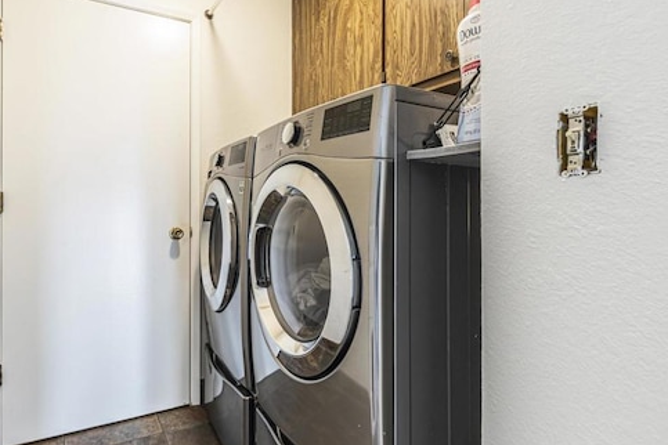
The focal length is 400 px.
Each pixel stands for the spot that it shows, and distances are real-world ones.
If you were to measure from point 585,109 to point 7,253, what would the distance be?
208cm

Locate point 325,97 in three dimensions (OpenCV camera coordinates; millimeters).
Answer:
(-51, -660, 2121)

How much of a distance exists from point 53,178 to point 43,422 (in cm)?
110

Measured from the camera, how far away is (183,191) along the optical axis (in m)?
2.06

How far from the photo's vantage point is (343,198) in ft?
2.96

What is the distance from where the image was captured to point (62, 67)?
68.9 inches

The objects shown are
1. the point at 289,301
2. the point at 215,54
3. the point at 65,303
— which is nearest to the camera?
the point at 289,301

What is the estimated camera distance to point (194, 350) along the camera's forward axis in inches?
81.9

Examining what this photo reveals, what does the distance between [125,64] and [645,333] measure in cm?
217

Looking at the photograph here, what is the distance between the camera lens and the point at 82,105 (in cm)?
179

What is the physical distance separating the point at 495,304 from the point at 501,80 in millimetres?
347

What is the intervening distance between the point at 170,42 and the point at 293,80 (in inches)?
28.3

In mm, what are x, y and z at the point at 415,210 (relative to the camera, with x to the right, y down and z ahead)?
(171, -25, 876)

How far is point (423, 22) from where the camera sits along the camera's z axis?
61.8 inches

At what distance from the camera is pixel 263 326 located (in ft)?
3.98

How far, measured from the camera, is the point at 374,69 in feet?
5.93

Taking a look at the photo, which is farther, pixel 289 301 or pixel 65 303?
pixel 65 303

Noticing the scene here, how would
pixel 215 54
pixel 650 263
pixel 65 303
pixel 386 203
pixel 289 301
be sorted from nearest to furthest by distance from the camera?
1. pixel 650 263
2. pixel 386 203
3. pixel 289 301
4. pixel 65 303
5. pixel 215 54

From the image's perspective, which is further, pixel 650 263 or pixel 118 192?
pixel 118 192

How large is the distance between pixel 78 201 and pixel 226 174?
30.8 inches

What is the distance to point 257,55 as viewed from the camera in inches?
90.8

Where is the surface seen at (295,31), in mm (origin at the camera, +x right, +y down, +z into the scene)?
(-239, -1144, 2387)
